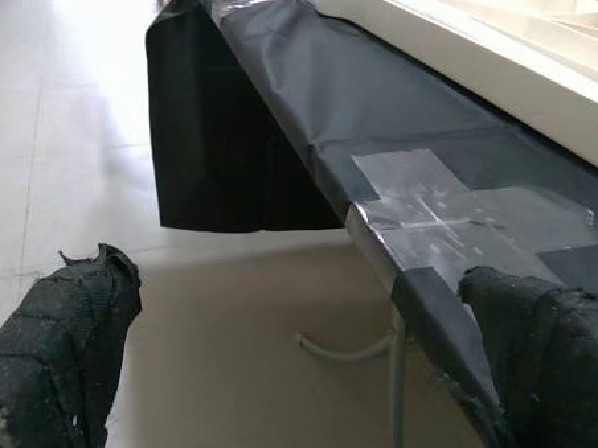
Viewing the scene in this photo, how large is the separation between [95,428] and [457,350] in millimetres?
159

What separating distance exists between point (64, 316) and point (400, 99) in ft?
1.162

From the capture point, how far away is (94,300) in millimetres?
81

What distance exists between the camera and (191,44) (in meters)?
0.796

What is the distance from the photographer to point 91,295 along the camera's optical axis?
8.1 cm

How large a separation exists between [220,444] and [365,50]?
2.182 ft

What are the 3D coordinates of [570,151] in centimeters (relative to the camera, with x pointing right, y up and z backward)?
(17.4, 4.7, -35.0)

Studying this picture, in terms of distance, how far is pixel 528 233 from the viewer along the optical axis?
26.5 centimetres

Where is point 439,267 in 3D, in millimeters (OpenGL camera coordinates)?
(62, -19, -240)

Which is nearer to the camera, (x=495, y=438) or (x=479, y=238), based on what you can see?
(x=495, y=438)

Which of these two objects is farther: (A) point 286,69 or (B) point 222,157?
(B) point 222,157

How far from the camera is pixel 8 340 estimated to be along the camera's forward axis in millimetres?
68

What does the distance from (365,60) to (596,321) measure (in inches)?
16.37

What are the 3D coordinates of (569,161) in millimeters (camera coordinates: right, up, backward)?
(167, 39, -337)

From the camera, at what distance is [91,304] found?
0.080 m

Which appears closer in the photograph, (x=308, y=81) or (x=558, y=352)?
(x=558, y=352)

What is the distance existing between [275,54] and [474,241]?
10.60 inches

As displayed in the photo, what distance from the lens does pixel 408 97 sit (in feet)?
1.314

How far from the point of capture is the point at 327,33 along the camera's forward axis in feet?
1.687

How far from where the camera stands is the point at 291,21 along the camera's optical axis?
531 mm

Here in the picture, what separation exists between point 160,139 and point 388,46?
1.747 ft

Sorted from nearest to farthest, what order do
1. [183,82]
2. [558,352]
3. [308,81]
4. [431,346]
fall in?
[558,352], [431,346], [308,81], [183,82]

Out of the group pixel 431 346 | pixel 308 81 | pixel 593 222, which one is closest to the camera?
pixel 431 346
